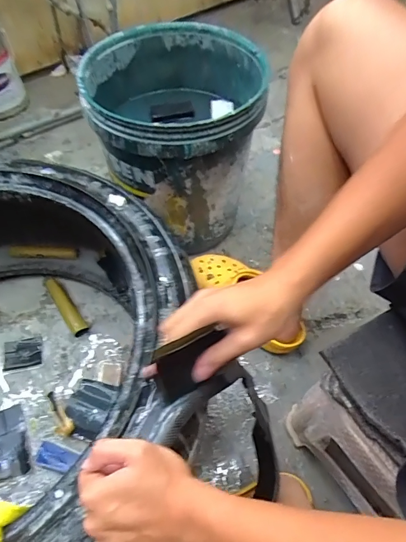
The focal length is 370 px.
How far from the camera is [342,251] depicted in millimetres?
331

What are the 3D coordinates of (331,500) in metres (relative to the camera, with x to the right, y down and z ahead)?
(0.192, 0.344, 0.532)

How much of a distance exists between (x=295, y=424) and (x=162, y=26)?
0.737 metres

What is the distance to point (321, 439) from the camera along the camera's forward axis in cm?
49.5

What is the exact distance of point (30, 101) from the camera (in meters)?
1.204

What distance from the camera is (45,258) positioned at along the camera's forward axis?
30.18 inches

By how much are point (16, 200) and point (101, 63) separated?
0.937 feet

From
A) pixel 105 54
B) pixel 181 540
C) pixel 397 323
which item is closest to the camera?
pixel 181 540

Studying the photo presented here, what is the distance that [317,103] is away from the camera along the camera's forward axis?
18.30 inches

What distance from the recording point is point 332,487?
21.31 inches

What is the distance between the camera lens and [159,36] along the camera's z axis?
0.732 m

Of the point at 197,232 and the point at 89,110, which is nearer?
the point at 89,110

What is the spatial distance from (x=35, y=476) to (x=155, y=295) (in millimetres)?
360

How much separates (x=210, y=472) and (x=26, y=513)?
0.303m

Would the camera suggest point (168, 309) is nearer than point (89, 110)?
Yes

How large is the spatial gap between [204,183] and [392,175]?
37.3 cm

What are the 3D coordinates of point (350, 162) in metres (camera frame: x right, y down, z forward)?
(0.179, -0.129, 0.476)

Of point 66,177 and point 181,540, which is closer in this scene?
point 181,540

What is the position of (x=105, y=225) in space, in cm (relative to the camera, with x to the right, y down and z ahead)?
(-14.3, -6.4, 54.4)

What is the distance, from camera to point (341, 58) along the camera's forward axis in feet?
1.439

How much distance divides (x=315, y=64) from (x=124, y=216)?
0.974 feet

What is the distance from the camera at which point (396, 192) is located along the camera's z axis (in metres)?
0.320

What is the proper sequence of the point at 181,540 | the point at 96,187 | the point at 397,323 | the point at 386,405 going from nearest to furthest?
the point at 181,540
the point at 386,405
the point at 397,323
the point at 96,187
